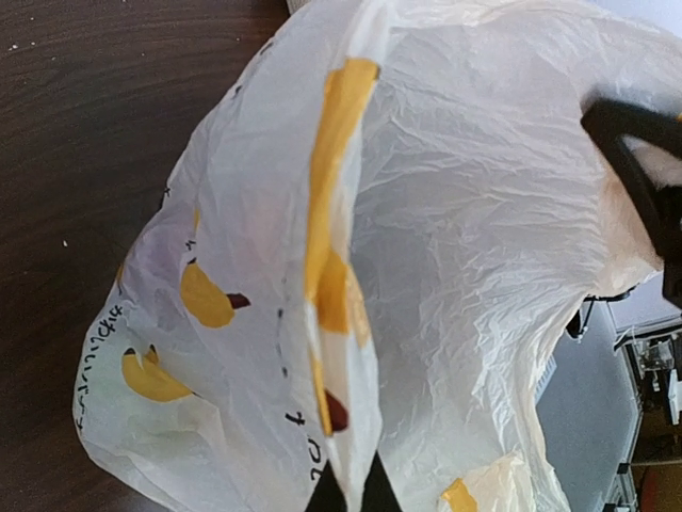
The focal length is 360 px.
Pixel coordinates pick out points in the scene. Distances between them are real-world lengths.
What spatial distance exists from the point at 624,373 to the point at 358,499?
90.9 cm

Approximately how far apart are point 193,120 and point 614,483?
95.6cm

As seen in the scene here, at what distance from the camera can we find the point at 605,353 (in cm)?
60.9

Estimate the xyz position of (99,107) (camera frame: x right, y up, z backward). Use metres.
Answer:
(-0.223, 0.142, -0.244)

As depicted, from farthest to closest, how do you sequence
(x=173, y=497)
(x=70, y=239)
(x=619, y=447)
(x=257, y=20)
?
(x=619, y=447) → (x=257, y=20) → (x=70, y=239) → (x=173, y=497)

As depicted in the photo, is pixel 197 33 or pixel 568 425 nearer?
pixel 197 33

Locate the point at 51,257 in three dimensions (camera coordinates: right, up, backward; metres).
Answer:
(-0.218, 0.007, -0.199)

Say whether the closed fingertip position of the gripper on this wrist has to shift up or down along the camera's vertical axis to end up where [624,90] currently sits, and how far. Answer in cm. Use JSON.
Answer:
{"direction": "up", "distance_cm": 11.9}

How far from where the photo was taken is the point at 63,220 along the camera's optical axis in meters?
0.210

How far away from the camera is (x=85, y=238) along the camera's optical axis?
0.713 ft

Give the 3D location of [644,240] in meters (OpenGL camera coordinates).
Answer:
(0.138, 0.012, -0.128)

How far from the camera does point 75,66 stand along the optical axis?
0.774 feet

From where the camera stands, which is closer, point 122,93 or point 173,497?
point 173,497

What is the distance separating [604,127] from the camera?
0.105m

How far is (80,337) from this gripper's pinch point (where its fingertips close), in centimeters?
21.6

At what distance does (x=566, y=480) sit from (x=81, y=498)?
61.8 centimetres

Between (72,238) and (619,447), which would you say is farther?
(619,447)

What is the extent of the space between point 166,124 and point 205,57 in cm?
10.5

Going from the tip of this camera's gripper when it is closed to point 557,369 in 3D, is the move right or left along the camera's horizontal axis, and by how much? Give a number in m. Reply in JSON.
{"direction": "right", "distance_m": 0.324}

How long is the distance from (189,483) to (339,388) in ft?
0.635

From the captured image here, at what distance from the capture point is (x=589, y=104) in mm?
106

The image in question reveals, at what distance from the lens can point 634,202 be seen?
11.7 centimetres

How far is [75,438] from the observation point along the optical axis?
0.570ft

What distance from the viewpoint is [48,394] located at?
0.173m

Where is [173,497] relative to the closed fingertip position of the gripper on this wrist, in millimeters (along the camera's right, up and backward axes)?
(-116, -97, -88)

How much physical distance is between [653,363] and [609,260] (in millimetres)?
973

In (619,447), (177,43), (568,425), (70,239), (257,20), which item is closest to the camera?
(70,239)
